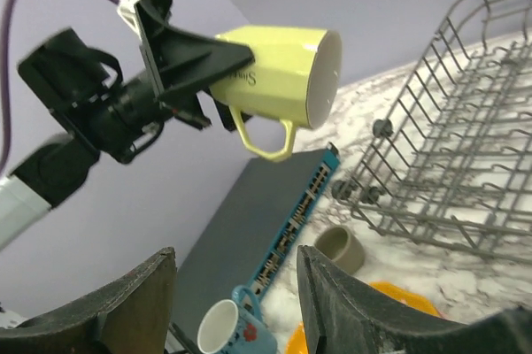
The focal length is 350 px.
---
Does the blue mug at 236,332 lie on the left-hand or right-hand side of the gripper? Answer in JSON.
{"value": "left"}
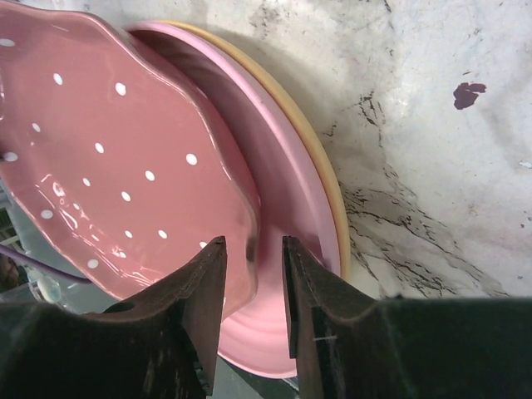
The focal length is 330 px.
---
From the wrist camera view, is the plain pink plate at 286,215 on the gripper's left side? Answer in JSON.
{"value": false}
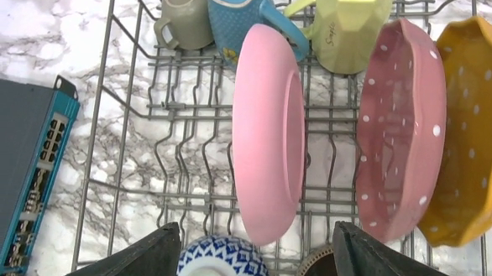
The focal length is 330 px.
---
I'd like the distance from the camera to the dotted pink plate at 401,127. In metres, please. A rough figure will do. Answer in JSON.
{"value_m": 0.27}
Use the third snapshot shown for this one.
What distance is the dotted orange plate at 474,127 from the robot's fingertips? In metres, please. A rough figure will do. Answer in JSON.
{"value_m": 0.21}
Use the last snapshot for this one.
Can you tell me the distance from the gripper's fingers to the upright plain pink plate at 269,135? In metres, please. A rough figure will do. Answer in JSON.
{"value_m": 0.09}
